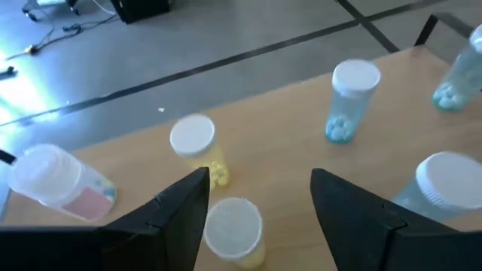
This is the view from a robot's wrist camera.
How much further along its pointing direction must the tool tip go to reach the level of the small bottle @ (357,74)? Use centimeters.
about 5.5 centimeters
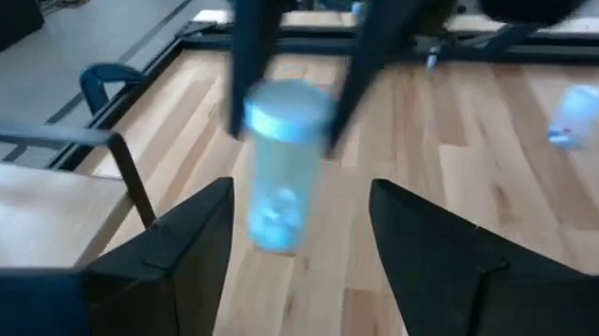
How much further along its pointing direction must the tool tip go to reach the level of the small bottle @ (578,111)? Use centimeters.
about 26.9 centimeters
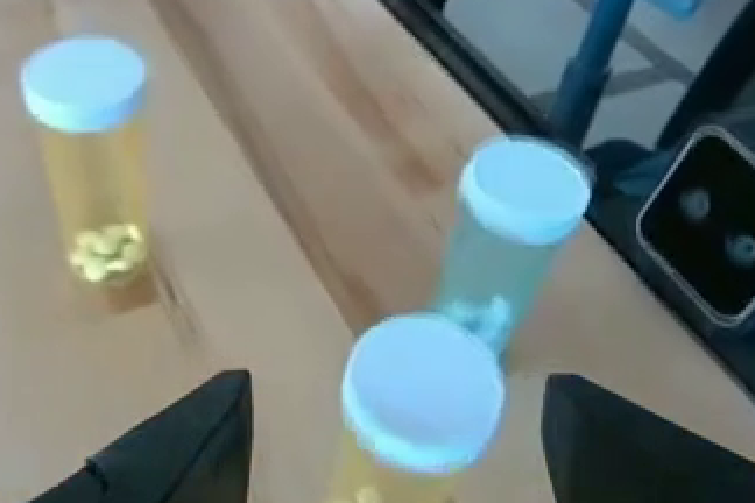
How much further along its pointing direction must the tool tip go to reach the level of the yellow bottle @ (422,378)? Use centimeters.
about 1.6 centimeters
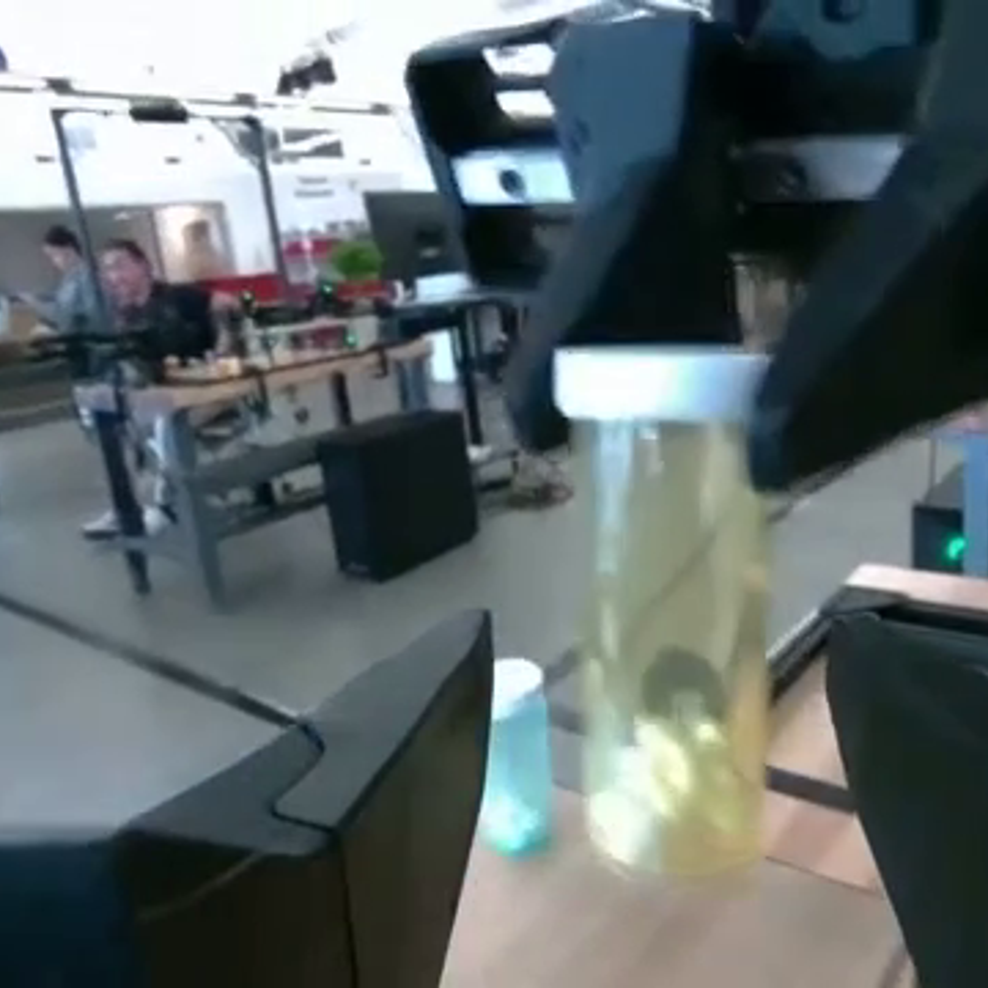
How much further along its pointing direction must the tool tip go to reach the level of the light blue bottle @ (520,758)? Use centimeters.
about 15.2 centimeters
